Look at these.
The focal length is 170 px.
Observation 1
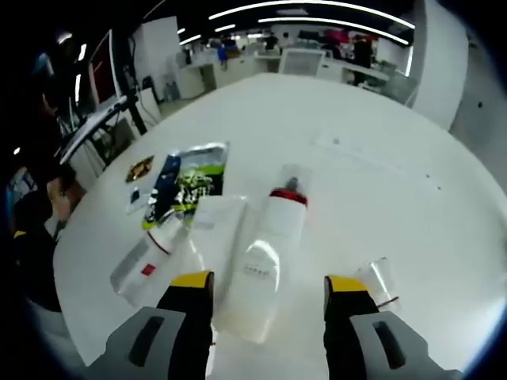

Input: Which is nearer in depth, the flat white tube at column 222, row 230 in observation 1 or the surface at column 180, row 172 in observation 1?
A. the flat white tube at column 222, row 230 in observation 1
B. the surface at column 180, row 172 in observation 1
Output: A.
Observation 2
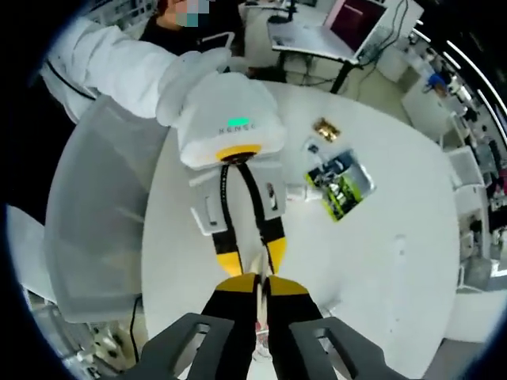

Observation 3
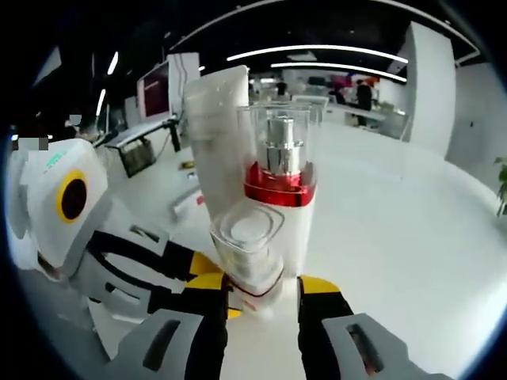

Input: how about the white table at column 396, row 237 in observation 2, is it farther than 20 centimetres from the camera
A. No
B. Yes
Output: B.
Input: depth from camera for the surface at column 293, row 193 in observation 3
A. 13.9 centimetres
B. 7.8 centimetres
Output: B.
